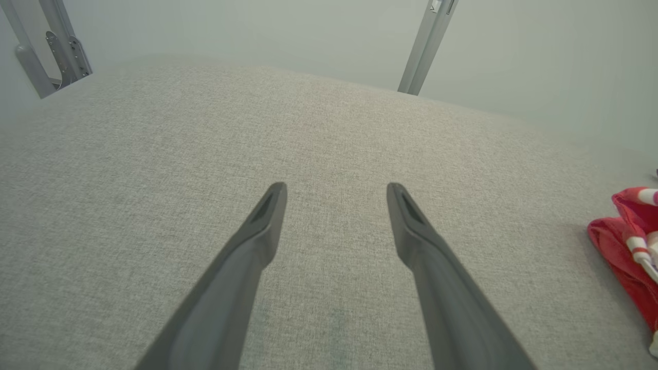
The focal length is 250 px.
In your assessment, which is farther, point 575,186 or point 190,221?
point 575,186

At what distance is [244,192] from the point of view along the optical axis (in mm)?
200

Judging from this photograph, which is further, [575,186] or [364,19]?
[364,19]

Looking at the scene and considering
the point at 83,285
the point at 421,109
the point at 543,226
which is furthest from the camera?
the point at 421,109

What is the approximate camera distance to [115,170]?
19.4cm

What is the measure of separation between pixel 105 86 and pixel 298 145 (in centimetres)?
24.5

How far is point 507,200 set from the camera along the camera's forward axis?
242mm

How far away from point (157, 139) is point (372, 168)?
7.88 inches

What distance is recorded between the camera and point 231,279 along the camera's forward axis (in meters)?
0.07

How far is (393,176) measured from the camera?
0.24 m

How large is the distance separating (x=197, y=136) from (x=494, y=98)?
81.9 cm

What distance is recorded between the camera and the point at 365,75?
0.73m

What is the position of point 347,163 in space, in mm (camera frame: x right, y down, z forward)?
(18, -16, 243)

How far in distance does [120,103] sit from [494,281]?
0.39 meters

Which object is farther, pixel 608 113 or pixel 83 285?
pixel 608 113

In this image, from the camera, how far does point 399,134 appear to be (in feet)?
0.98

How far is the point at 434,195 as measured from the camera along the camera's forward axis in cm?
23.2

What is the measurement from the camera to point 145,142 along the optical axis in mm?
221

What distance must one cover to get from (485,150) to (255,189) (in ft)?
0.89

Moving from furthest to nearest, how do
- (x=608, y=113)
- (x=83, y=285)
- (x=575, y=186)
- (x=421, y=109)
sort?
(x=608, y=113) > (x=421, y=109) > (x=575, y=186) > (x=83, y=285)

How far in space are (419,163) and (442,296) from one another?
21.0 cm

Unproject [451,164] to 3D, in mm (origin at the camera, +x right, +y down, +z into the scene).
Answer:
(130, -17, 269)

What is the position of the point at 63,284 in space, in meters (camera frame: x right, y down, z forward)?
(-0.154, 0.060, 0.137)
